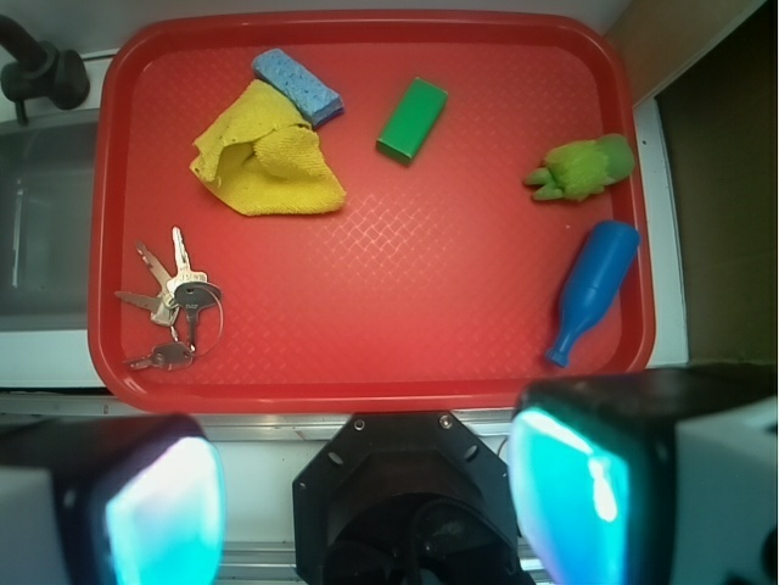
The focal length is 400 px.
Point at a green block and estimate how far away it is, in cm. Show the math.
Position in the image: (412, 117)
Opposite edges: (391, 156), (434, 84)
Size in pixels = √((434 − 391)² + (156 − 84)²) = 84 px
Real size ≈ 6.5 cm
Distance = focal length × real size ÷ size in pixels = 400 × 6.5 ÷ 84 = 31.0 cm
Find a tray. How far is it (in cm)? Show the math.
Position in the image: (402, 294)
Opposite edges: (92, 215), (642, 207)
Size in pixels = √((642 − 92)² + (215 − 207)²) = 550 px
Real size ≈ 40.7 cm
Distance = focal length × real size ÷ size in pixels = 400 × 40.7 ÷ 550 = 29.6 cm
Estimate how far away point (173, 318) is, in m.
0.287
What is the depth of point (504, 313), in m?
0.295
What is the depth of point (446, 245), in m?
0.298
